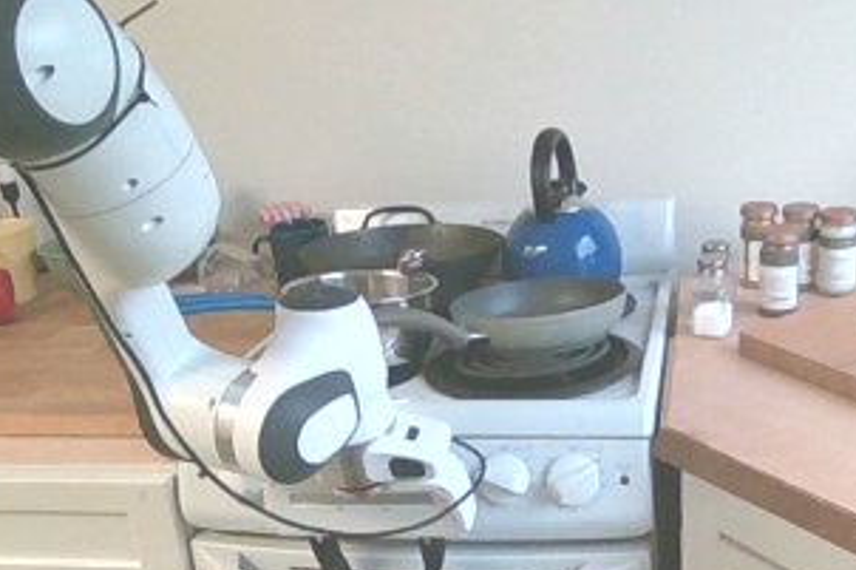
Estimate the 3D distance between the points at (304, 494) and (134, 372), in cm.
22.4
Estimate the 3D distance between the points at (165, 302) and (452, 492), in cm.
30.0
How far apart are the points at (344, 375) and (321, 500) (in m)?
0.18
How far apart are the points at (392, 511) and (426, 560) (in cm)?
6.8
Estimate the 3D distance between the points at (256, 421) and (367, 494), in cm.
19.4
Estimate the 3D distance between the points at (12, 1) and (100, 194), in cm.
17.3
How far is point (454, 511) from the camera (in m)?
1.02
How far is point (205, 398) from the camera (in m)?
0.90
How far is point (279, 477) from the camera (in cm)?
88.7
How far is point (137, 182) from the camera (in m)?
0.69
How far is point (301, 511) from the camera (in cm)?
106.0
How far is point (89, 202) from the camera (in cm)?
69.6
